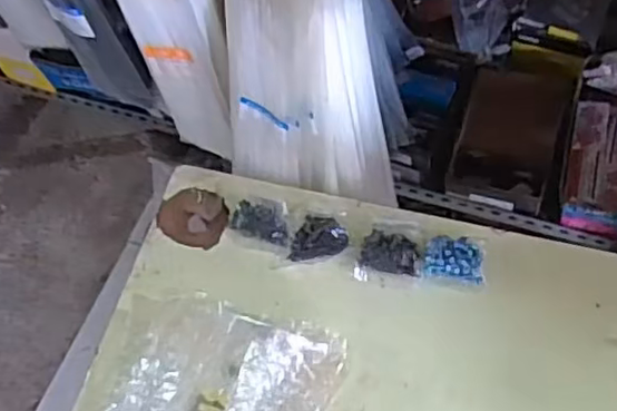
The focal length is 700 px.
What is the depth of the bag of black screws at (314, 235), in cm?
73.7
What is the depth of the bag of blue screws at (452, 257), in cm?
71.0
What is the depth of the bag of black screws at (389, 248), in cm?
72.6
